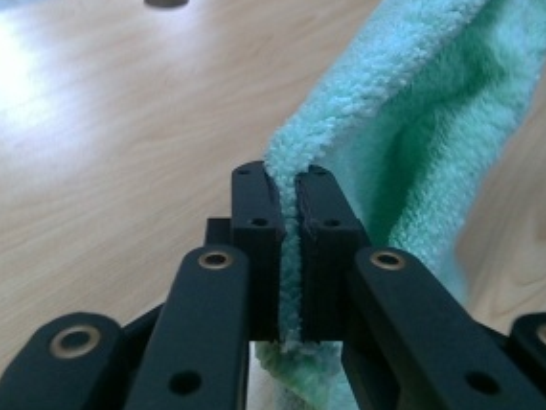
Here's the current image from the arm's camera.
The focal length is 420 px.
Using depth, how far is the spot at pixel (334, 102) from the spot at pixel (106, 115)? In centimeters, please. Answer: roughly 23.4 centimeters
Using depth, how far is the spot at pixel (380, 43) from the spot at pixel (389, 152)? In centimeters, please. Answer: roughly 4.9 centimeters
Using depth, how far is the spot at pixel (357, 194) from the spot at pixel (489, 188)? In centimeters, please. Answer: roughly 16.5 centimeters
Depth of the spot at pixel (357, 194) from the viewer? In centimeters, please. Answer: The camera is 16.6 centimeters from the spot at pixel (357, 194).
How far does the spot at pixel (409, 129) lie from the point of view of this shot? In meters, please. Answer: About 0.162 meters.
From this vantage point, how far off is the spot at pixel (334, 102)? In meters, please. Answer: About 0.120 meters from the camera.
